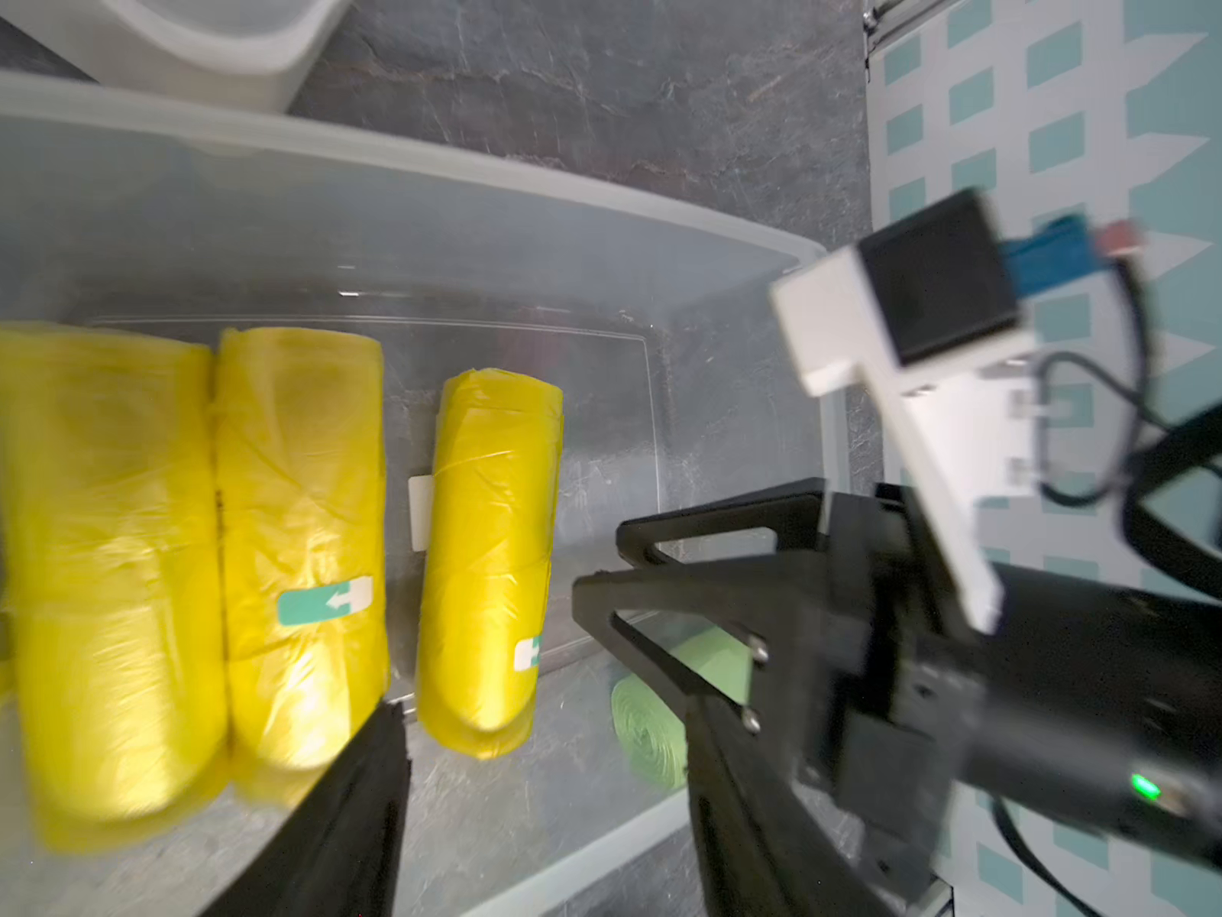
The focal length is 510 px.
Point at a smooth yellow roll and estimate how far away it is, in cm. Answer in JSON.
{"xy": [92, 399], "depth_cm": 12.9}
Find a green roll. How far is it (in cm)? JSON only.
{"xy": [657, 727], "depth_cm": 24.1}
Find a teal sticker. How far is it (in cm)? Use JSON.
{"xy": [306, 606], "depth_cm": 15.1}
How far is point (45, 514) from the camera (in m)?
0.126
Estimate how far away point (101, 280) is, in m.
0.171
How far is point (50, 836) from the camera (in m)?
0.129
